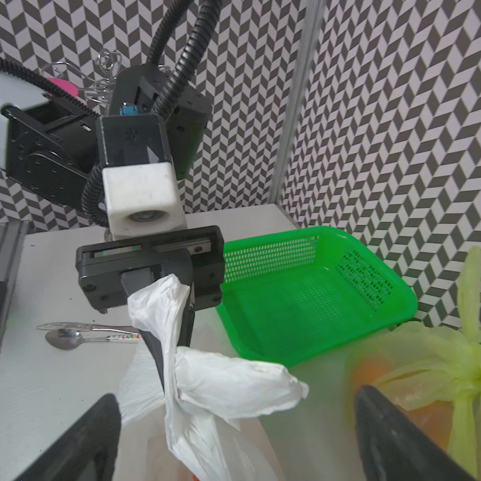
### To approach the twist seen at (175, 376) from the side facing the knot seen at (473, 369), do I come in from the left or right, in the camera view?
right

### If a box is put right beside the knot seen at (473, 369) on its right-hand side in the picture, is it horizontally closer to the twist seen at (175, 376) than the knot seen at (473, 369) is?
no

